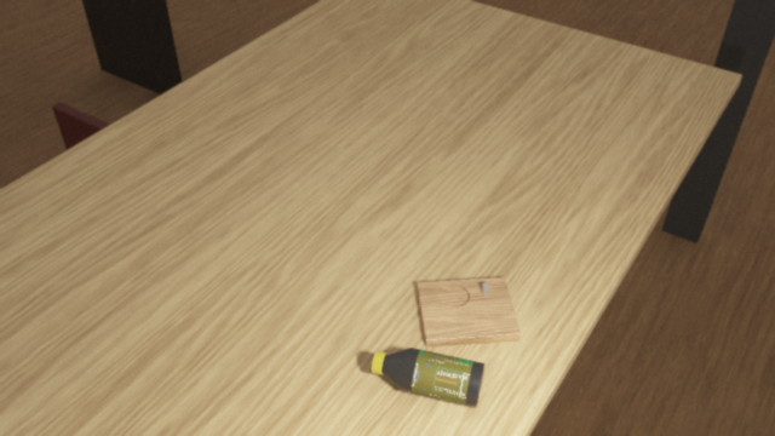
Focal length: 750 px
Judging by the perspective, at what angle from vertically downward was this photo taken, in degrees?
49 deg.

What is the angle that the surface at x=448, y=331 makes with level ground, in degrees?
0 deg.

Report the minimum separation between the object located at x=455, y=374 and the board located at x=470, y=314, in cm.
4 cm.

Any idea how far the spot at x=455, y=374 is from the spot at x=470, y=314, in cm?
15 cm.

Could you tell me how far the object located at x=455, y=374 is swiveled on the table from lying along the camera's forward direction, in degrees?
75 deg.

